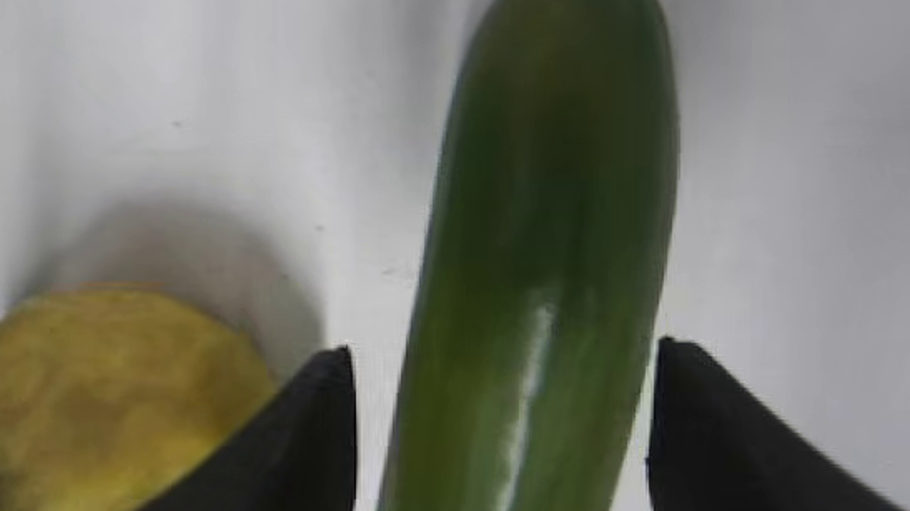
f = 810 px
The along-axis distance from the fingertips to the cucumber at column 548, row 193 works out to 3 cm.
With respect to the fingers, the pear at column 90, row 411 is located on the left.
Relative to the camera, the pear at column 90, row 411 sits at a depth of 14 cm.
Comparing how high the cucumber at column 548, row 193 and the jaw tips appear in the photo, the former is higher.
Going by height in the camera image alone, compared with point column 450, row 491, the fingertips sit higher.
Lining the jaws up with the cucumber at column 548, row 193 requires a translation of 1 cm to the right and 2 cm up.
